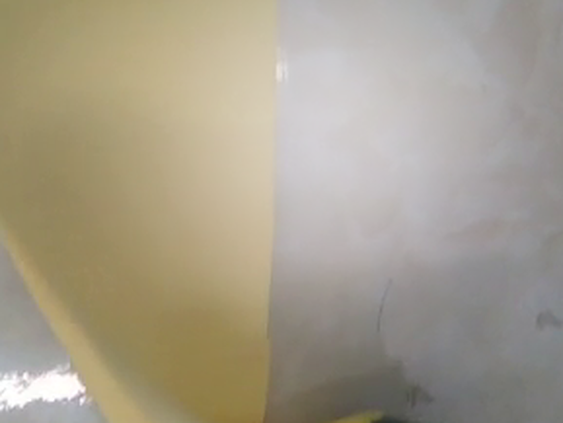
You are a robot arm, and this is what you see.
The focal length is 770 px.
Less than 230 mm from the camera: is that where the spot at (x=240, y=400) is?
Yes

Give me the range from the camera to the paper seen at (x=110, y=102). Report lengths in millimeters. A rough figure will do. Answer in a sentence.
The depth is 141 mm.

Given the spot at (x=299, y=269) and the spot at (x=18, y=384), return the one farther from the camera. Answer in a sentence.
That would be the spot at (x=299, y=269).

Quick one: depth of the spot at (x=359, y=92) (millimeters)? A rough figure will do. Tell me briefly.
Roughly 171 mm.

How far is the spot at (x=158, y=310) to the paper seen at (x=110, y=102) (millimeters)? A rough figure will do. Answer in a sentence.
I get 45 mm.

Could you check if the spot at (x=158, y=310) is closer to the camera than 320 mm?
Yes

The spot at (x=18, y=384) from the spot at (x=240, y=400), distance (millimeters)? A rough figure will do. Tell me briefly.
About 51 mm, straight-line.

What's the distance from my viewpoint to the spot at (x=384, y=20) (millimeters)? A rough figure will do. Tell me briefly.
Roughly 169 mm.

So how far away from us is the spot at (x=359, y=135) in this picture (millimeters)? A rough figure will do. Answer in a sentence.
That's 175 mm.

